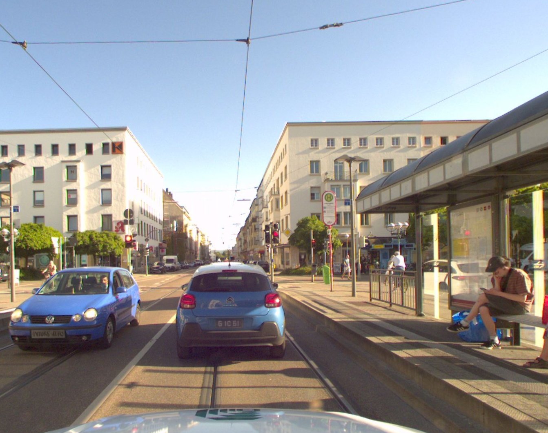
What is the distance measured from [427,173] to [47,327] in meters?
6.45

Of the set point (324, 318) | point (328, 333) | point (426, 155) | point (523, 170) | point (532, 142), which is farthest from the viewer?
point (324, 318)

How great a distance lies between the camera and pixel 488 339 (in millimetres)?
5593

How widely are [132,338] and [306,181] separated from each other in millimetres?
43646

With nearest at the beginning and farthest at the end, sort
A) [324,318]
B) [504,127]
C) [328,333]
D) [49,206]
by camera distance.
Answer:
[504,127] → [328,333] → [324,318] → [49,206]

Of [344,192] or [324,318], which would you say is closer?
[324,318]

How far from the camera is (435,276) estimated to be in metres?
8.40

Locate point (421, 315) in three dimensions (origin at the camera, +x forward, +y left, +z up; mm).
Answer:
(8821, -3092, -2132)

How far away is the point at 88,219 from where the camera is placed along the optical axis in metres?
46.2

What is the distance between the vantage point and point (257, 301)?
586cm

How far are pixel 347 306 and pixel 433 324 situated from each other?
260cm

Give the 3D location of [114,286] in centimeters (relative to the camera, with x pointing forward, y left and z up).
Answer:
(747, 320, -138)

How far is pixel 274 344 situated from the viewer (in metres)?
5.89

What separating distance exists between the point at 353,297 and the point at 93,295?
8.36 metres

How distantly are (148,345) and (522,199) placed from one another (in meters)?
43.4

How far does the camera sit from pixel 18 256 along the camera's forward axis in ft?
121

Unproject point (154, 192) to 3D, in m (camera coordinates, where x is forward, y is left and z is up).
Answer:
(67.29, 20.93, 4.12)

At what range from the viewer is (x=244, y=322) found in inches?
225

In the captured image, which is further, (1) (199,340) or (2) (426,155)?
(2) (426,155)

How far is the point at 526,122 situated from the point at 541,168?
210 centimetres

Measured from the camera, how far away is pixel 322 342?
716 centimetres

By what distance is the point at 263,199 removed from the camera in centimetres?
8104

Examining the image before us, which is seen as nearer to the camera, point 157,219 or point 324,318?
point 324,318
